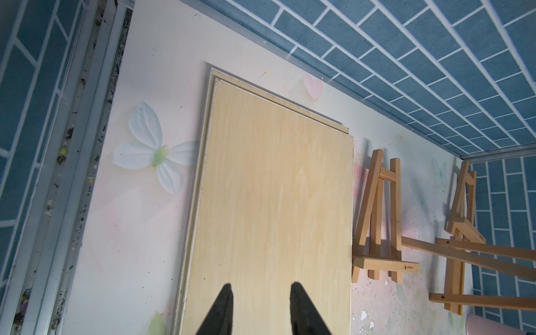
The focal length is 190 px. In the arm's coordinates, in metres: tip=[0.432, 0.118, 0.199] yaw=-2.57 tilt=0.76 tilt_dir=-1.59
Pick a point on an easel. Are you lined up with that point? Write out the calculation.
Easel: pixel (377, 226)
Spot straight below the gripper: (199, 238)
Offset right in the image: about 0.393 m
Offset up in the image: about -0.004 m
Image right, in the arm's axes = (cos(yaw), sin(yaw)) = (cos(-2.57), sin(-2.57)) = (-0.841, -0.541)
Image up, in the arm's axes = (-sin(yaw), cos(yaw)) = (0.541, -0.841)
Move = offset right * image right + offset up * image up = 0.393 * (-0.841, -0.541) + (-0.004) * (0.541, -0.841) = (-0.333, -0.209) m
Target = tip + move = (0.432, 0.118) + (-0.333, -0.209) = (0.099, -0.091) m
Length of the move = sqrt((-0.333)^2 + (-0.209)^2) = 0.393 m
Lined up (within 0.02 m)? 0.393 >= 0.02, so no
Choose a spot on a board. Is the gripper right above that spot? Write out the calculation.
Board: pixel (273, 202)
Spot straight below the gripper: (199, 238)
Offset right in the image: about 0.114 m
Offset up in the image: about 0.044 m
Image right, in the arm's axes = (cos(yaw), sin(yaw)) = (cos(-2.57), sin(-2.57)) = (-0.841, -0.541)
Image up, in the arm's axes = (-sin(yaw), cos(yaw)) = (0.541, -0.841)
Move = offset right * image right + offset up * image up = 0.114 * (-0.841, -0.541) + 0.044 * (0.541, -0.841) = (-0.072, -0.099) m
Target = tip + move = (0.432, 0.118) + (-0.072, -0.099) = (0.360, 0.019) m
Length of the move = sqrt((-0.072)^2 + (-0.099)^2) = 0.122 m
Lined up (within 0.02 m)? 0.122 >= 0.02, so no
